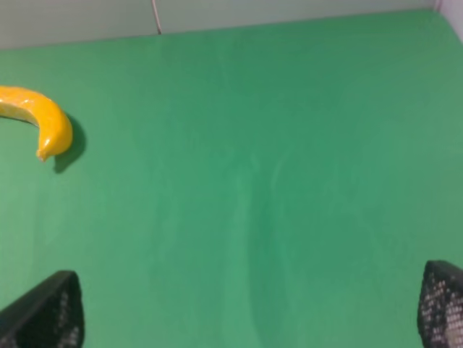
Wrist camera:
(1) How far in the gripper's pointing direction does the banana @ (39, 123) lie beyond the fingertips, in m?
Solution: 0.365
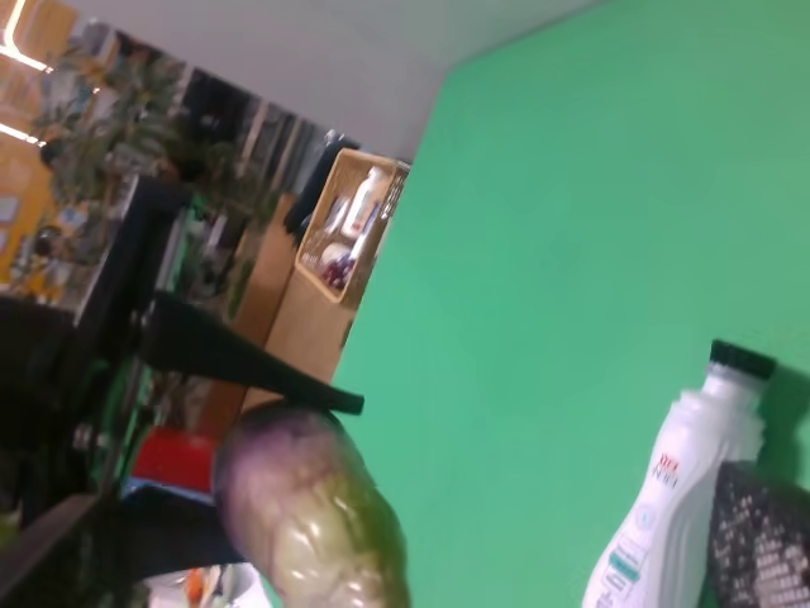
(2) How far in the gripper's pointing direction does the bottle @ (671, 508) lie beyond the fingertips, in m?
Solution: 0.168
